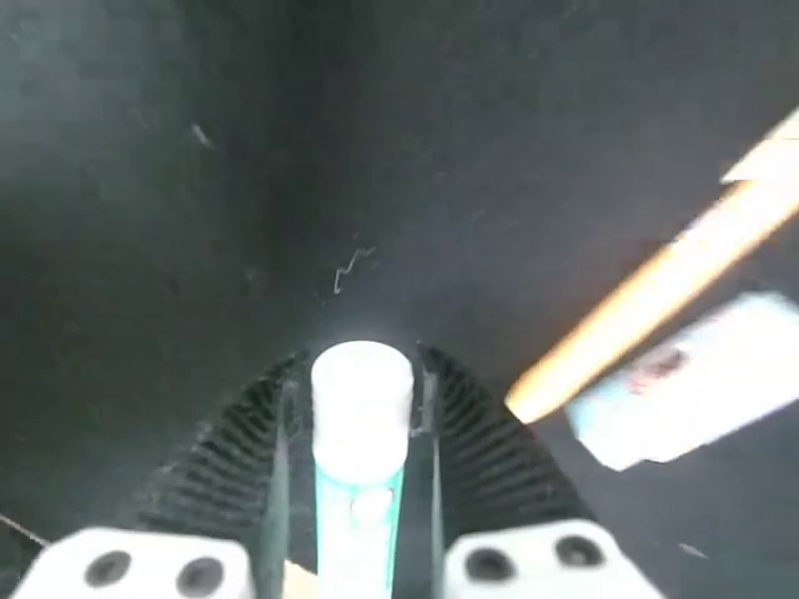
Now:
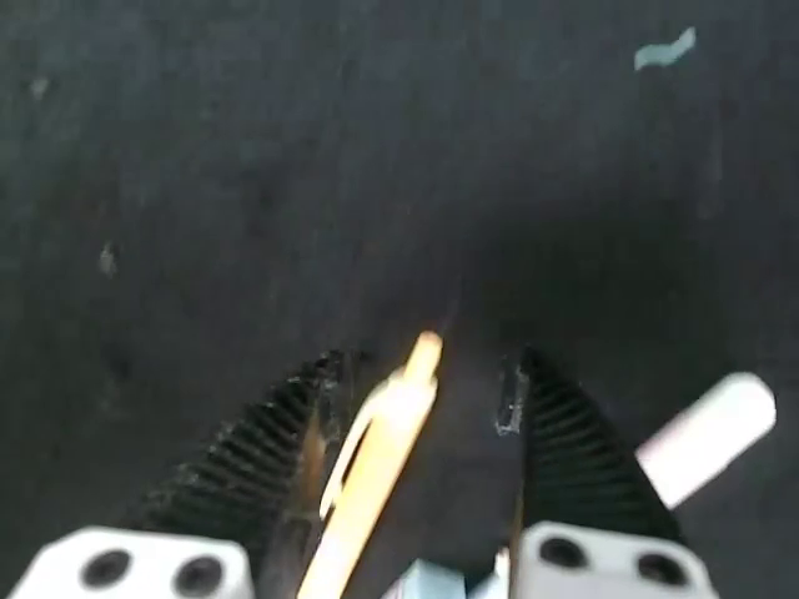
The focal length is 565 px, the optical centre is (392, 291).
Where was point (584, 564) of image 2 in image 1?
on the gripper
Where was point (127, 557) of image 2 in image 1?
on the gripper
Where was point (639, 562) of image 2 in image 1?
on the gripper
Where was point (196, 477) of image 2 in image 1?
on the gripper
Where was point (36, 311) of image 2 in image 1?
out of view
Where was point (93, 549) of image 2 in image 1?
on the gripper
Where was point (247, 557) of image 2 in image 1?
on the gripper
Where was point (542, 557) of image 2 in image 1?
on the gripper
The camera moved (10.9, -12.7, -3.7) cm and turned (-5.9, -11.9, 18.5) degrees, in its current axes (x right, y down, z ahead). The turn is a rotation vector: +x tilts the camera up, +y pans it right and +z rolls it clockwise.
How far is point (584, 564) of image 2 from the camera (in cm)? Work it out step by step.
Same point in image 1: it moves with the camera, so can't triangulate
Depth ~ 7.5 cm
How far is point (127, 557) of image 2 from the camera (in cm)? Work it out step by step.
Same point in image 1: it moves with the camera, so can't triangulate
Depth ~ 7.6 cm
